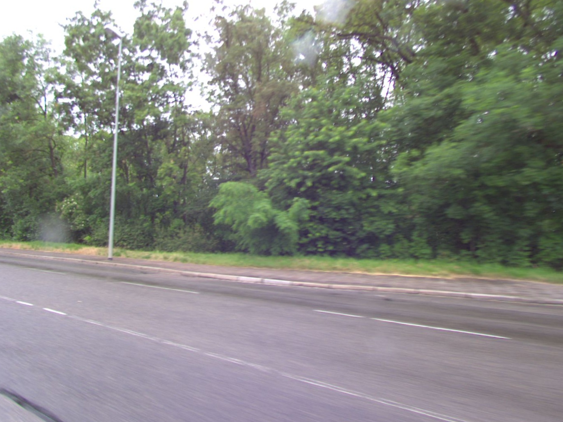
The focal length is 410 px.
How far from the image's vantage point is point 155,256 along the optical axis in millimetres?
18602

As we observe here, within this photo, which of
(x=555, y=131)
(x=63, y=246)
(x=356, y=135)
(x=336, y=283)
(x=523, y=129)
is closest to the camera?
(x=336, y=283)

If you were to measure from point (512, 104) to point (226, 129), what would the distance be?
11.2 meters

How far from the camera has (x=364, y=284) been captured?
37.6 feet

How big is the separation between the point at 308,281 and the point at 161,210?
13319 millimetres

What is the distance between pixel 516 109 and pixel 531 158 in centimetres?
269

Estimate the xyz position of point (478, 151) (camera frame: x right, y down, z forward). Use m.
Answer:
(6.23, -1.86, 13.71)

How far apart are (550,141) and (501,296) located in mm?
7186

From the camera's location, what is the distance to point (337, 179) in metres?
16.5

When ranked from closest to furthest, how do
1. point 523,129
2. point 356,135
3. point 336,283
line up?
1. point 336,283
2. point 523,129
3. point 356,135

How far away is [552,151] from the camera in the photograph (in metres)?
14.7

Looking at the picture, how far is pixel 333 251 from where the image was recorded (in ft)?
56.2

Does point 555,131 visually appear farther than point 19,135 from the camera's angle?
No

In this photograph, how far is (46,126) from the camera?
2465cm

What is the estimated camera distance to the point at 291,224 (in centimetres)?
1522

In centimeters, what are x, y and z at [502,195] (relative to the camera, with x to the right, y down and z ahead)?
(724, -50, 1422)

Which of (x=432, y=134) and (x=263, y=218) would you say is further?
(x=432, y=134)

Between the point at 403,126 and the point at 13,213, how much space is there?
31.0 metres

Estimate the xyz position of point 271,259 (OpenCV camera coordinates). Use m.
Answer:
(-0.42, 1.84, 15.96)

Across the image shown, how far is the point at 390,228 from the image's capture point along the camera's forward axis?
15829 millimetres

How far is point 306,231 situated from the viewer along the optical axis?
58.4 feet

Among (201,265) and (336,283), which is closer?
(336,283)

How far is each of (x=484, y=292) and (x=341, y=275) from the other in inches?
162
